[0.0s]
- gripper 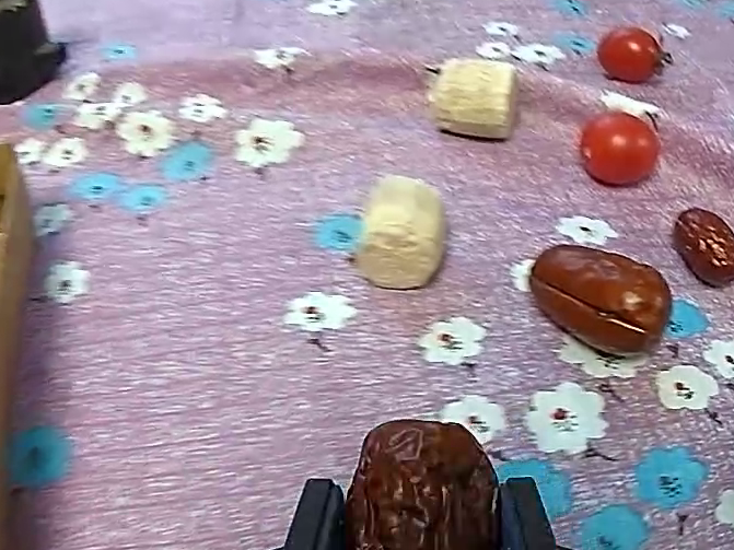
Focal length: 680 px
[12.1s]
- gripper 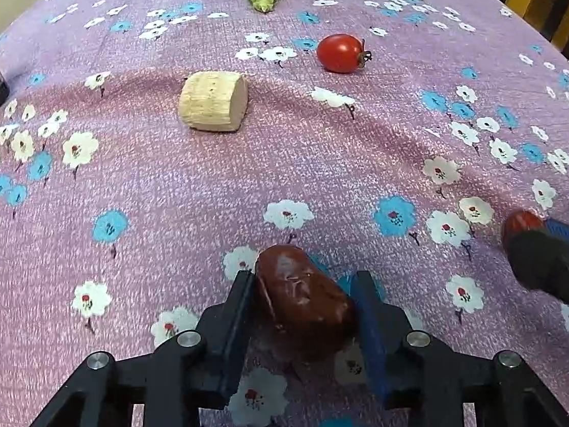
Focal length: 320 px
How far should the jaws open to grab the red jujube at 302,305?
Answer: 2.5 cm
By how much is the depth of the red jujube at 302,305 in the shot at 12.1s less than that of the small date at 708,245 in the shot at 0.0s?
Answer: 12.3 cm
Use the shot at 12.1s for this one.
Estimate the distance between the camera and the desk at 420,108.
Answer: 20.1 cm
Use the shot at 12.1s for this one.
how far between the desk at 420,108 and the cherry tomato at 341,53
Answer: 6.6 cm
